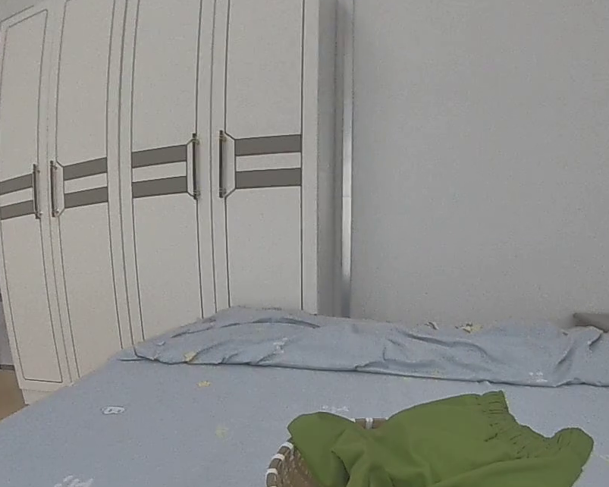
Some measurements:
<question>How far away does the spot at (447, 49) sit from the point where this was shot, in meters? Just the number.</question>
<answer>1.833</answer>
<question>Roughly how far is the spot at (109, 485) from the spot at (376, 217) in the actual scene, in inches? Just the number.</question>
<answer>65.4</answer>
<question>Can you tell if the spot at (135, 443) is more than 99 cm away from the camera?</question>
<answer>No.</answer>
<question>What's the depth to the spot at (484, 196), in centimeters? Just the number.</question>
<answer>179.9</answer>
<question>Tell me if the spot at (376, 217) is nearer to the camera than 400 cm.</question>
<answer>Yes.</answer>
